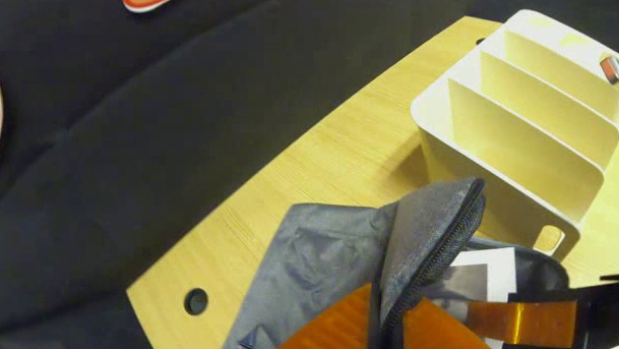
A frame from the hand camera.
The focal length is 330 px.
### The worktop near x=327, y=162 is how far from the camera?
About 593 mm

### Between the point at x=491, y=131 and the white bookshelf near x=520, y=131, what's the distance?
About 51 mm

### How far does the camera sit from the schoolbag near x=429, y=233?
About 129 mm

### Which of the white bookshelf near x=520, y=131 and the point at x=230, y=307 is at the front, depth-wise?
The white bookshelf near x=520, y=131

